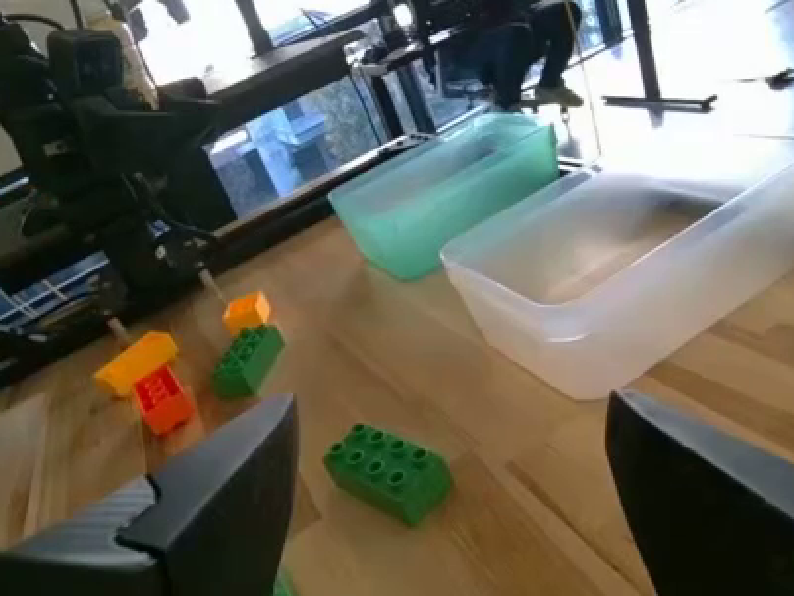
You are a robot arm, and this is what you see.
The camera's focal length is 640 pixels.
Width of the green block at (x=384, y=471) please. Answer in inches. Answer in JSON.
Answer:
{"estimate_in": 1.3}
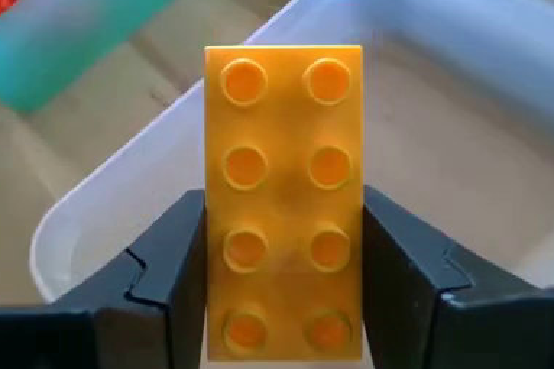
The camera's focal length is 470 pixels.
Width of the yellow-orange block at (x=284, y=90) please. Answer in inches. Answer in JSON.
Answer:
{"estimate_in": 1.1}
